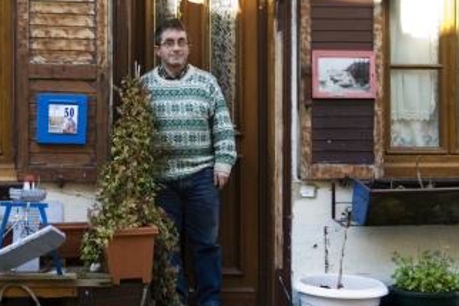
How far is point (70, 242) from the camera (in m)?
5.941
